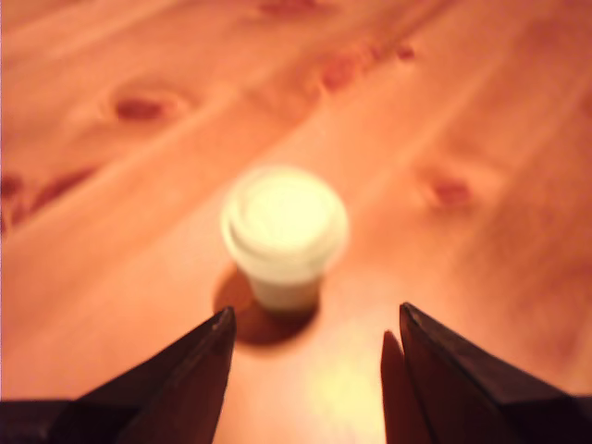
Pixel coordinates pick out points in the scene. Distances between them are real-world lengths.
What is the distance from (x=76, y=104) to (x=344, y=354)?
0.179m

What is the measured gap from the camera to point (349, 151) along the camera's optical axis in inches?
7.59

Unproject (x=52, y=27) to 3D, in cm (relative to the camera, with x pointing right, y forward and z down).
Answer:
(-15.0, 25.4, -12.1)

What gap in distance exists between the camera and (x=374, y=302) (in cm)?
14.6

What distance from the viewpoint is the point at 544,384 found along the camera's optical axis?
7.9 centimetres

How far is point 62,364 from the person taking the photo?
132 mm

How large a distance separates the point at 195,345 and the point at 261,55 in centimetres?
18.6

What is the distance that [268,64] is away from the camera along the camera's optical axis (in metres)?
0.234

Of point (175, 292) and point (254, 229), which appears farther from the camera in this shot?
point (175, 292)

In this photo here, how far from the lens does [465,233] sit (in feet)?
0.541

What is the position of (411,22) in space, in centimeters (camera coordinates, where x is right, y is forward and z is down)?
(7.0, 26.3, -12.7)

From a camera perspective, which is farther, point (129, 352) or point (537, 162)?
point (537, 162)

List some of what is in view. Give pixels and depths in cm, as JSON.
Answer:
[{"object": "capsule", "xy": [285, 231], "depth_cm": 11.3}]

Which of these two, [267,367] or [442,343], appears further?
[267,367]

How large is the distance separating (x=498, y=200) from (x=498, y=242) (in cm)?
2.3

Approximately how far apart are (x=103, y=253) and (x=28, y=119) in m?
0.096

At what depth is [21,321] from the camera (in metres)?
0.140

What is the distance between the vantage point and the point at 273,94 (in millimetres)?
217
